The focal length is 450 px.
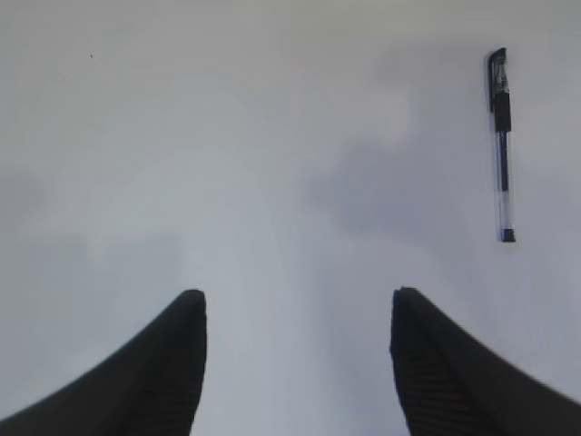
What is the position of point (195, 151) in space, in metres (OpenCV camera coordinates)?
(-0.071, -0.039, 0.333)

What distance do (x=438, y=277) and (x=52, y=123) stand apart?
0.998 feet

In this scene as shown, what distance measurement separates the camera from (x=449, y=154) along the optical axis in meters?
0.333

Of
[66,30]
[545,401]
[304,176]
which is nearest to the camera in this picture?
[545,401]

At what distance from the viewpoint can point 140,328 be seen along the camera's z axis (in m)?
0.304

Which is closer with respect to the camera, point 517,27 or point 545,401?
point 545,401

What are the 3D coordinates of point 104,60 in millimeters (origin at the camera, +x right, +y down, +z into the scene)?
(-145, -111, 350)

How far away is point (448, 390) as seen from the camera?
82 mm

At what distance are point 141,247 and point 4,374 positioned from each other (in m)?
0.119

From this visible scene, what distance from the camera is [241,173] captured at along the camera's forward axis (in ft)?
1.079

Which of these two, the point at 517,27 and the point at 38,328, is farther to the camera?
the point at 517,27

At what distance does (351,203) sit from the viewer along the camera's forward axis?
32.4 centimetres

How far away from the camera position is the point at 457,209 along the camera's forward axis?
12.72 inches

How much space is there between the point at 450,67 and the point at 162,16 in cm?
23.1

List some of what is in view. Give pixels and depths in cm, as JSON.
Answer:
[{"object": "pen", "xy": [501, 146], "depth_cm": 33.3}]

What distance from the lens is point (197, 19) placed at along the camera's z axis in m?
0.358

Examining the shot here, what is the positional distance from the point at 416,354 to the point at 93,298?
267 mm

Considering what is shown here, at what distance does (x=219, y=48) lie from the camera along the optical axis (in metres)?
0.352
